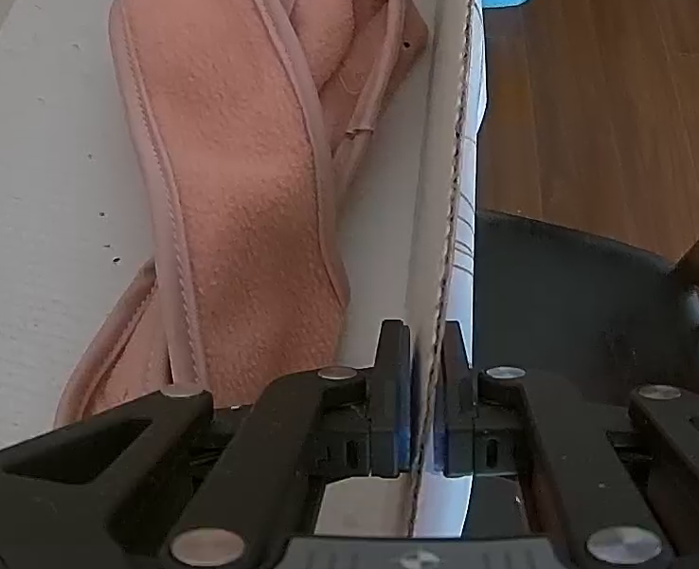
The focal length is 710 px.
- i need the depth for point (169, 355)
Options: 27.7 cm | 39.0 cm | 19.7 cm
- 19.7 cm
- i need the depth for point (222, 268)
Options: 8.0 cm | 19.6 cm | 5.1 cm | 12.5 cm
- 19.6 cm
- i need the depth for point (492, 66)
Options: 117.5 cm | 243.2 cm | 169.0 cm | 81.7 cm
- 117.5 cm
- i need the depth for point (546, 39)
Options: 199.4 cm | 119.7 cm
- 119.7 cm
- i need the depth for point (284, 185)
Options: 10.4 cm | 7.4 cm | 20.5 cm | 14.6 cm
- 20.5 cm
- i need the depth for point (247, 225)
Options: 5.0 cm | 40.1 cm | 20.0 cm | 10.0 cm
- 20.0 cm
